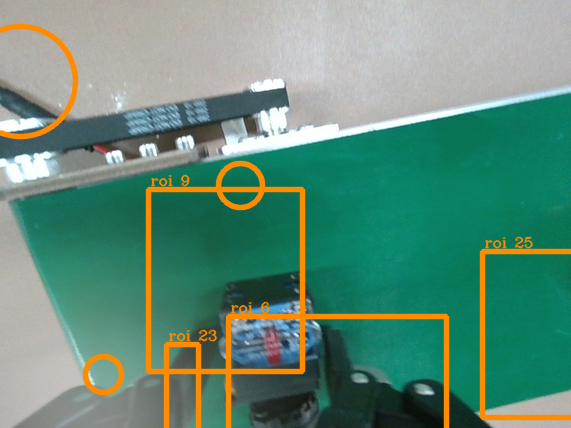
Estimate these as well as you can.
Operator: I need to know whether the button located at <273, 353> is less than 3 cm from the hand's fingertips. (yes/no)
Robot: No
